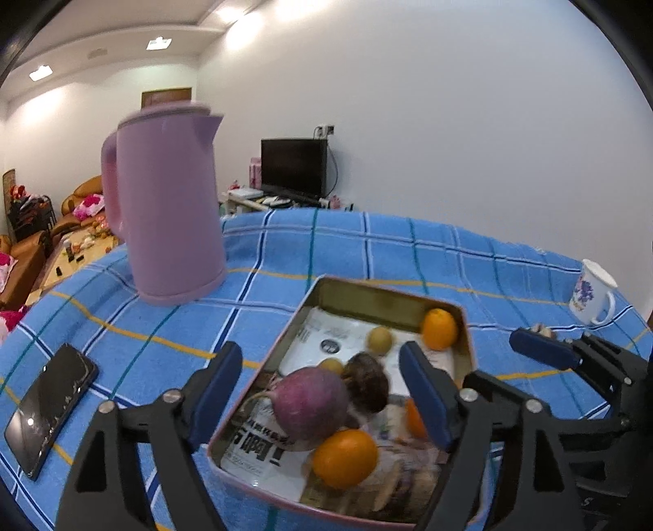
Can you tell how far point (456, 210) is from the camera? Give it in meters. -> 1.216 meters.
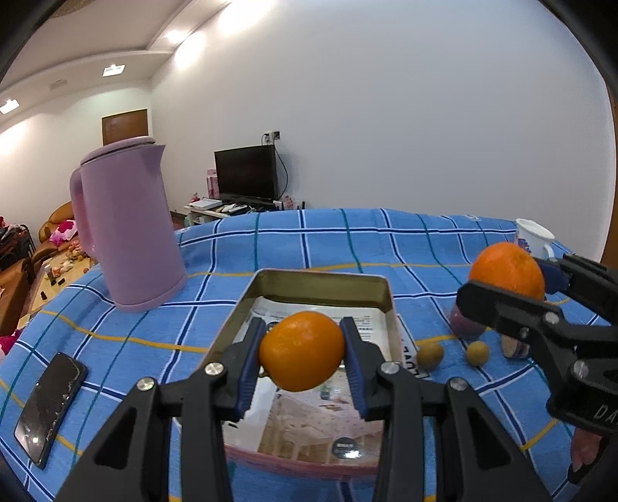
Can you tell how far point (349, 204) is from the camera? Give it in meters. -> 1.541 meters.
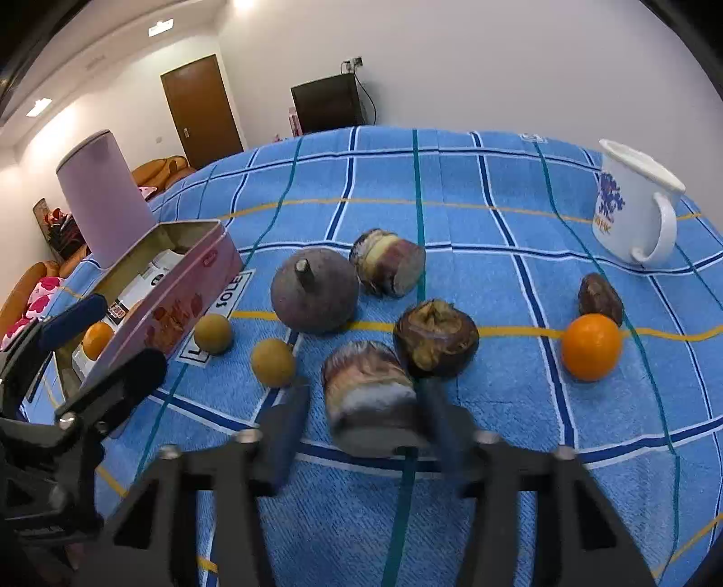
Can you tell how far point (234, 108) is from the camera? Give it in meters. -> 2.908 meters.
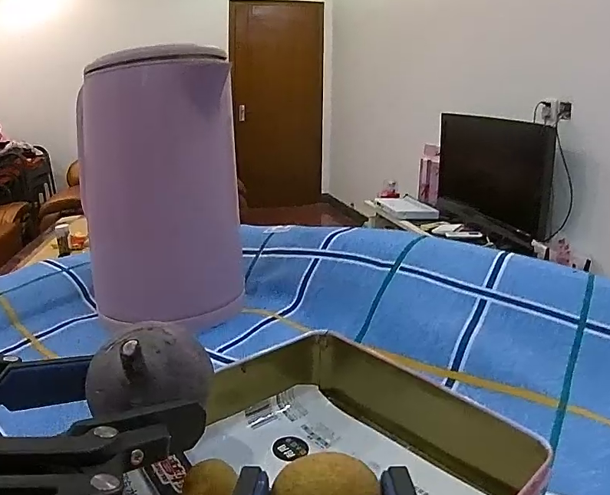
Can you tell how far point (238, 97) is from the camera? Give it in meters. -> 4.157 meters.
